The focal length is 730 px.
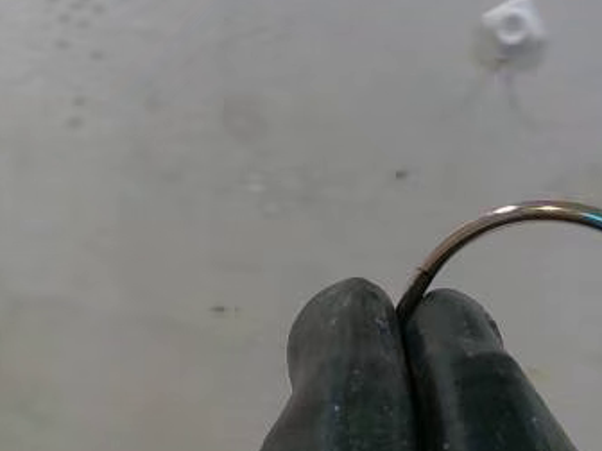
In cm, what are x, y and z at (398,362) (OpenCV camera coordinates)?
(1.1, 1.5, 7.7)

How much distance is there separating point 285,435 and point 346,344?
15 millimetres

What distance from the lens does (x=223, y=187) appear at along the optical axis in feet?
2.673

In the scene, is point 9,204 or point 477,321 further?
point 9,204

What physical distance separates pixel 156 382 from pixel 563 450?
0.838 meters

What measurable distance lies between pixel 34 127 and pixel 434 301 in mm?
854

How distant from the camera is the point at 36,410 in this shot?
93.3 centimetres

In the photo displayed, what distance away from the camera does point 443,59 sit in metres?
0.688

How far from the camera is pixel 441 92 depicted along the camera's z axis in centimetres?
69.3

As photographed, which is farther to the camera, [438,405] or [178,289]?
[178,289]

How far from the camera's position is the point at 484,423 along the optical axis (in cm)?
6.4

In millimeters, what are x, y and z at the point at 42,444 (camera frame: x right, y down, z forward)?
(-337, 287, 940)

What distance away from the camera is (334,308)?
89 mm

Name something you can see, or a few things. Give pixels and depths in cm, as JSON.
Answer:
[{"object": "white hook", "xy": [511, 25], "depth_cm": 65.7}]

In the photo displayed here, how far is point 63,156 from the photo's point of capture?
0.869 meters

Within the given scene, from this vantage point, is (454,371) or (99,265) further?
(99,265)

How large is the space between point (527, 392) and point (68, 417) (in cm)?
93.1

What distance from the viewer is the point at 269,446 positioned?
0.217 feet
